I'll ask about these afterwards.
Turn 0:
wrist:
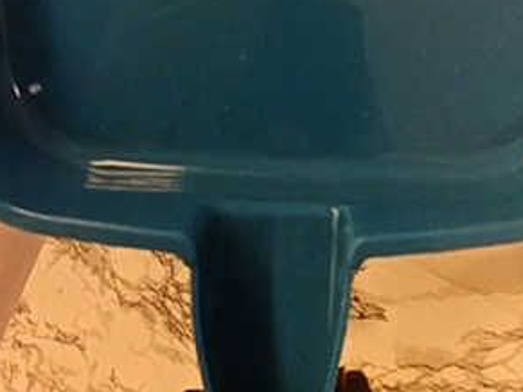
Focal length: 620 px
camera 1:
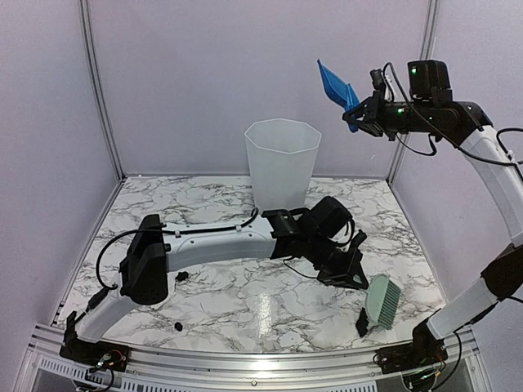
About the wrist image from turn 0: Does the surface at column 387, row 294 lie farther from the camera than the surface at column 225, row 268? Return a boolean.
True
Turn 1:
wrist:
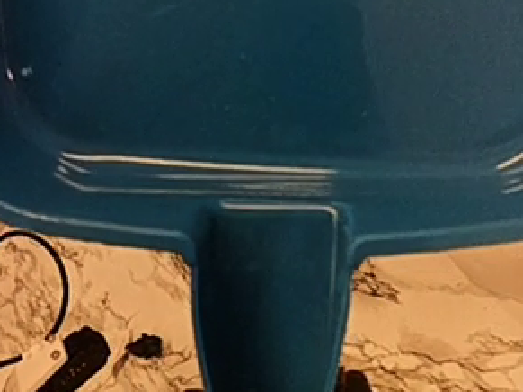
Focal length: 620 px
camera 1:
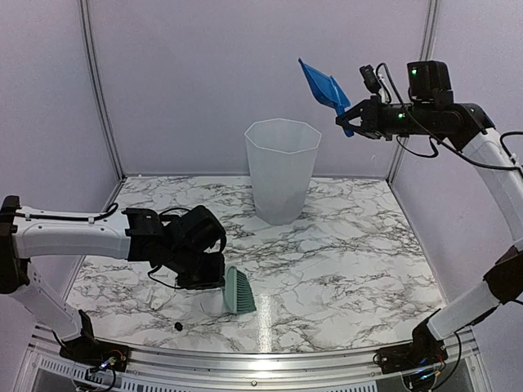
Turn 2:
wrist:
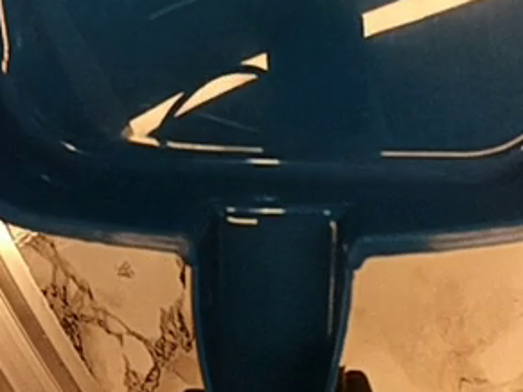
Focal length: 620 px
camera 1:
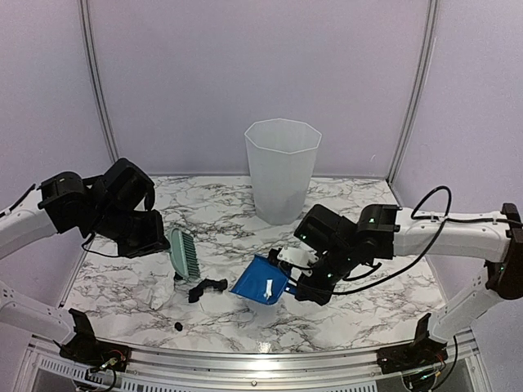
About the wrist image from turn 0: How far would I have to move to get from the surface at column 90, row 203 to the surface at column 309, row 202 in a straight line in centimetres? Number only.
3.0
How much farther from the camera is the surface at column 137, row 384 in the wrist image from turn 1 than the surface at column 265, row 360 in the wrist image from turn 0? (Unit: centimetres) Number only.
54.2
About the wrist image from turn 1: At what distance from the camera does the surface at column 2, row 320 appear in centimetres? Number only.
76.1
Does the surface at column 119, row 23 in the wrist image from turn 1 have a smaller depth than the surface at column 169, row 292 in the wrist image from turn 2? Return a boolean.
True
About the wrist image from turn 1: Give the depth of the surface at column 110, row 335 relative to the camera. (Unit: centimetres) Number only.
67.1
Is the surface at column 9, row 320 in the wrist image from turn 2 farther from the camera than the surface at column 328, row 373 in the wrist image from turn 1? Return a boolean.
True
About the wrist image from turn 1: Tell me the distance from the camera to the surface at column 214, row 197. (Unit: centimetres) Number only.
8.7
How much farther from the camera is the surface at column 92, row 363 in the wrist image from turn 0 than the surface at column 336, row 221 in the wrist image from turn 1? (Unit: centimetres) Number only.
64.7
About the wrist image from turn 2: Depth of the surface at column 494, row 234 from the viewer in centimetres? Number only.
7.6
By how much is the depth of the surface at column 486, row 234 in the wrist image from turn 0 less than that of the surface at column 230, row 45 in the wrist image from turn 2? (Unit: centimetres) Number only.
2.2
